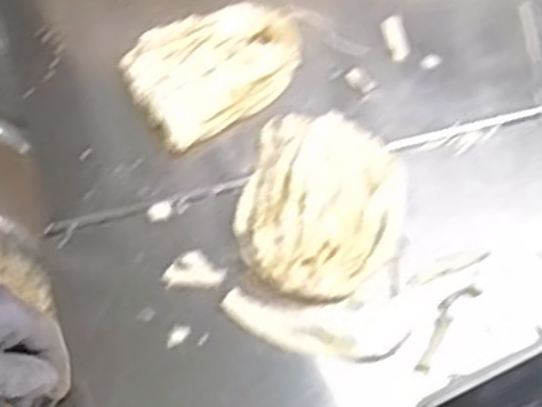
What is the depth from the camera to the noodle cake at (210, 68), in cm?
66.9
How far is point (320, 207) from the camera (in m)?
0.594
